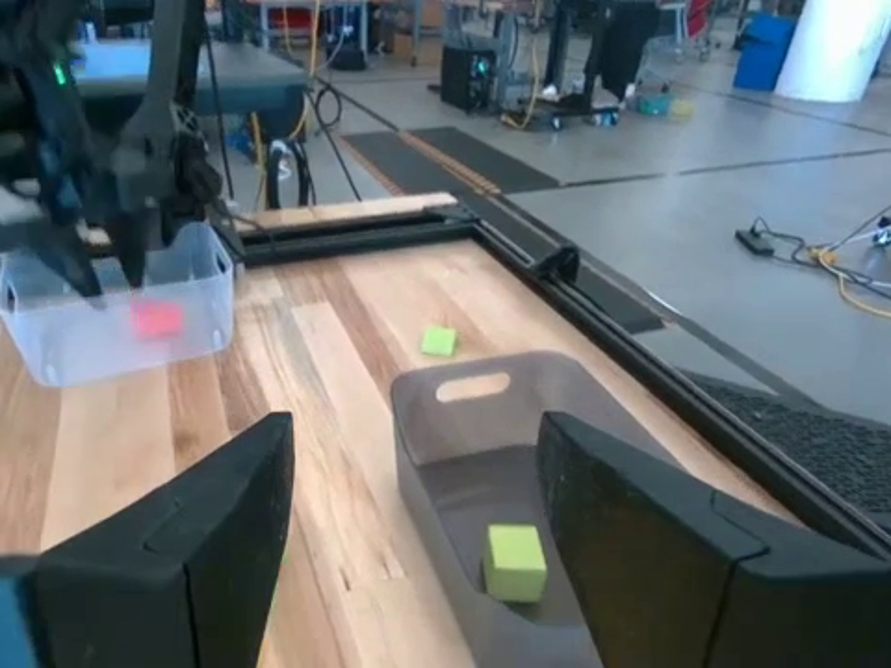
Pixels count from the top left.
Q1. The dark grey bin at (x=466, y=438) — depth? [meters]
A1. 0.447 m

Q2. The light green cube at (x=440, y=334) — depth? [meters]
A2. 0.579 m

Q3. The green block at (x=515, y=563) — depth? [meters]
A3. 0.337 m

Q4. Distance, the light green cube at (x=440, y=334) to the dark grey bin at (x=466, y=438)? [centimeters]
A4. 15.3 cm

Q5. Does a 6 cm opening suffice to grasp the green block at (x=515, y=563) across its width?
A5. Yes

